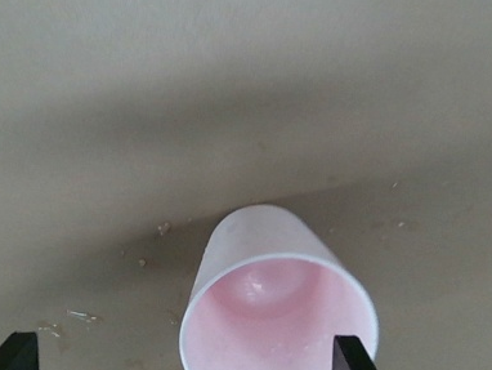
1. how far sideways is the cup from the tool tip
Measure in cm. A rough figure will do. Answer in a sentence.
It's 4 cm right.
